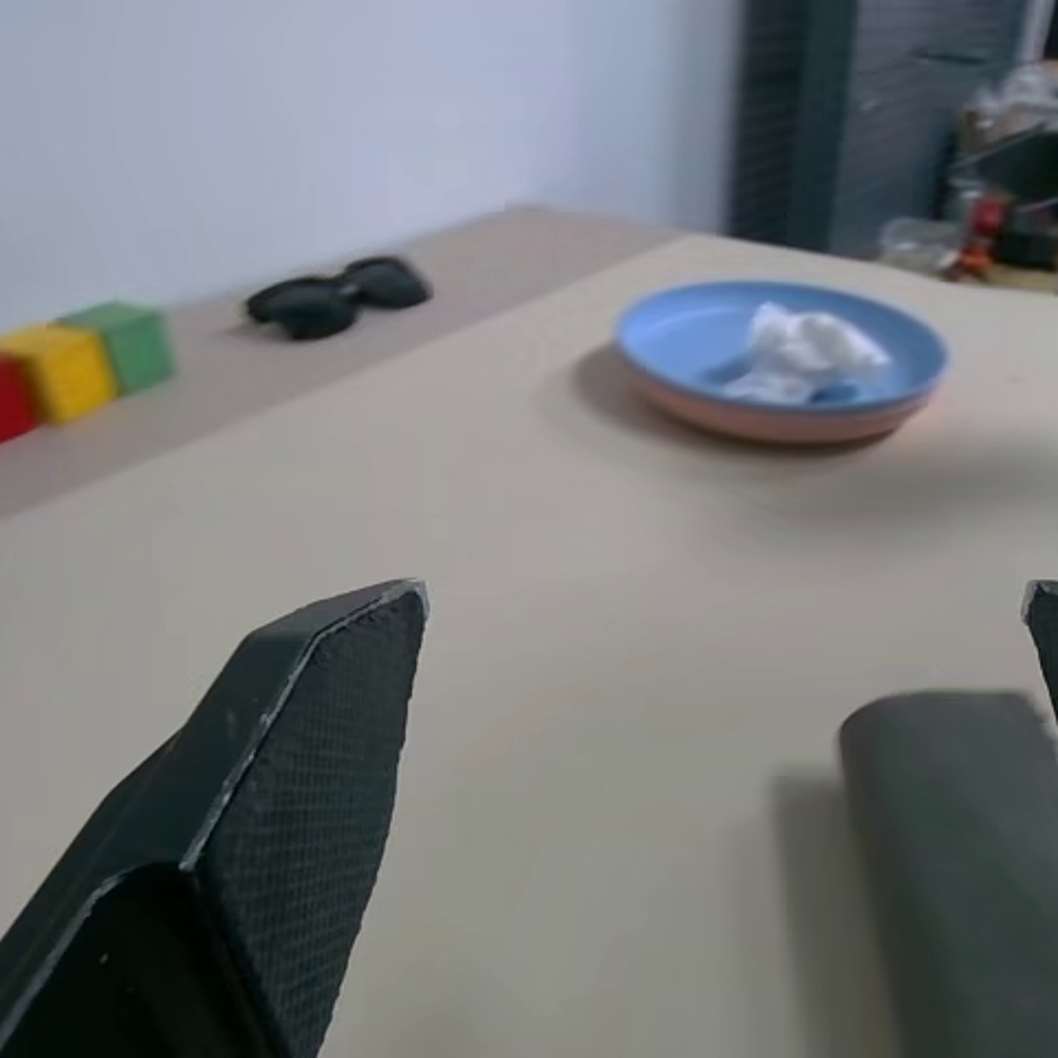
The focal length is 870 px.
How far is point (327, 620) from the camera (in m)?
0.079
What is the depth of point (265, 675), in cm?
7.0
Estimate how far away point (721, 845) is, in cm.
24.2
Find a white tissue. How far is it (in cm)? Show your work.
Location: (805, 353)
Endpoints: (751, 349), (872, 372)
Size in the image = sqrt((872 - 751)**2 + (372 - 349)**2) = 123 px
Real size ~ 7.2 cm
Depth = focal length * real size / size in the image = 870 * 7.2 / 123 = 50.9 cm
